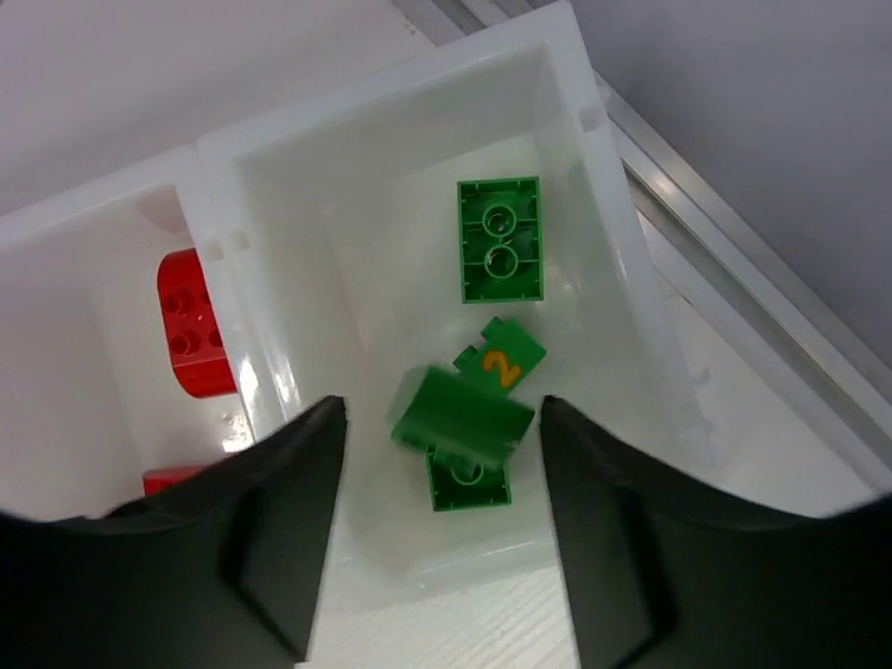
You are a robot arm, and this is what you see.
How far across, left or right, is the red brick at [193, 325] from the jaws? Answer in a sentence.

Measured left/right from the fingertips, the red brick at [193, 325] sits 96 mm left.

How far does the TCP still need to travel forward to reach the level of the red brick at [193, 325]? Answer in a sentence.

The forward offset of the red brick at [193, 325] from the gripper's fingertips along the gripper's axis is 57 mm.

